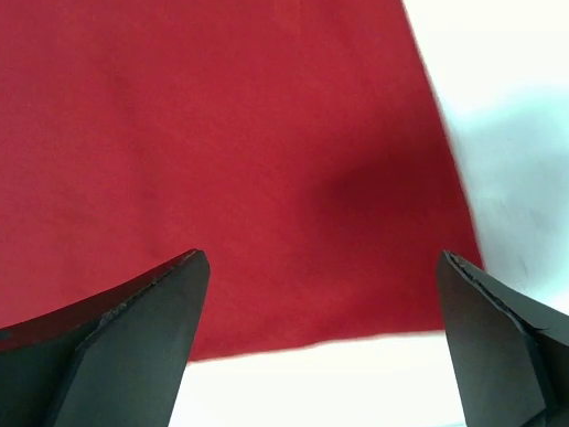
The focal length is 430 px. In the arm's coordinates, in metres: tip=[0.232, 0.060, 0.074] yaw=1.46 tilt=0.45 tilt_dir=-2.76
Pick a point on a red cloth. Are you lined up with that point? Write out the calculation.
Red cloth: pixel (225, 99)
Where the gripper would land: (357, 186)
Gap right in the picture ≈ -0.062 m
Gap up in the picture ≈ 0.037 m
Picture right, in the arm's axes = (cos(yaw), sin(yaw)) = (cos(1.46), sin(1.46)) = (0.111, 0.994)
Picture up, in the arm's axes = (-sin(yaw), cos(yaw)) = (-0.994, 0.111)
Move = gap right * picture right + gap up * picture up = -0.062 * (0.111, 0.994) + 0.037 * (-0.994, 0.111) = (-0.044, -0.058) m
Target = tip + move = (0.232, 0.060) + (-0.044, -0.058) = (0.188, 0.002) m
Distance to move = sqrt((-0.044)^2 + (-0.058)^2) = 0.073 m
Lined up (within 0.02 m)? 0.073 >= 0.02, so no
